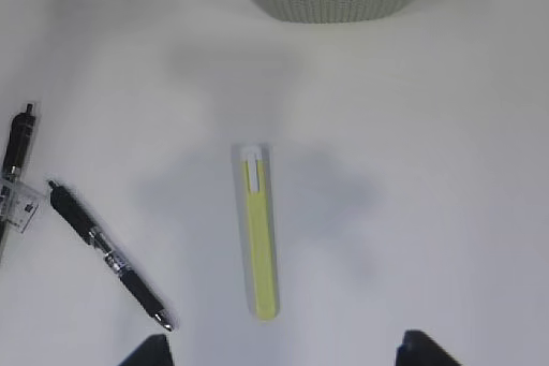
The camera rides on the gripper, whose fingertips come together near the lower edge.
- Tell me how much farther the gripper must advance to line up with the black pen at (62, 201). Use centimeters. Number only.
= 27.8
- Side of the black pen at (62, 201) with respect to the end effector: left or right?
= left
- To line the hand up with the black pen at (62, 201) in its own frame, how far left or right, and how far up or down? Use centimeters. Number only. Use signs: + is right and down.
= [-15.8, 6.7]
